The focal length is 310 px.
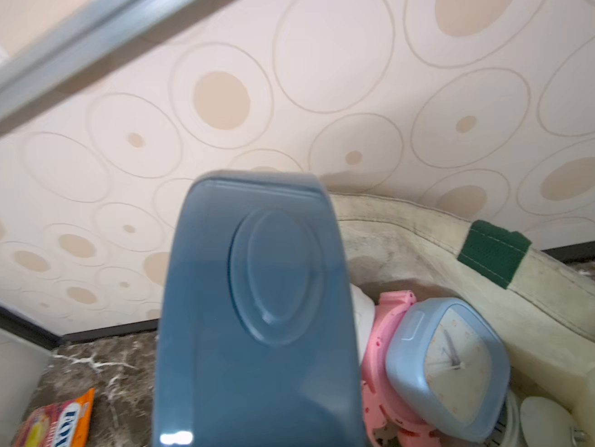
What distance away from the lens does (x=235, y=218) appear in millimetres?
68

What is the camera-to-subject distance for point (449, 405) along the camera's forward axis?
255mm

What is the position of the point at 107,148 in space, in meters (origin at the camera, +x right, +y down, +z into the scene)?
(-0.223, -0.082, 0.337)

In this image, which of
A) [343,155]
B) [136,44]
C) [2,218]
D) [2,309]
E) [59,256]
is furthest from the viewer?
[2,309]

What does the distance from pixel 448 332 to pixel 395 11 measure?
0.822 feet

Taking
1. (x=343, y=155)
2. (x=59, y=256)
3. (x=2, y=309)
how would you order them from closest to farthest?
(x=343, y=155)
(x=59, y=256)
(x=2, y=309)

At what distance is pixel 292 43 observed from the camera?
27.8 cm

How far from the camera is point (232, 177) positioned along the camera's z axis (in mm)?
78

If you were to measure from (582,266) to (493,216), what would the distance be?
0.112 meters

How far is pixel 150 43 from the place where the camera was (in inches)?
10.51

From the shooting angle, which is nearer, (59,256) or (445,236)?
(445,236)

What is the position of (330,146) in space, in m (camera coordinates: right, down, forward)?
(0.034, -0.078, 0.352)

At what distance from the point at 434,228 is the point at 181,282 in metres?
0.257

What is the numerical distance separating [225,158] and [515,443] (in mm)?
355

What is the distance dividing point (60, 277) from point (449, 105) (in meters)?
0.646

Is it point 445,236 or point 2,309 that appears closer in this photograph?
point 445,236

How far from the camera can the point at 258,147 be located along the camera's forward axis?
349 millimetres

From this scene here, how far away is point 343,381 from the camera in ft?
0.203

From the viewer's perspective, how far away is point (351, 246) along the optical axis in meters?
0.347

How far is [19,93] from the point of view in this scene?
0.253m

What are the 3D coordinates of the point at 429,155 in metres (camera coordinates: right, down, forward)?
(0.144, -0.069, 0.367)
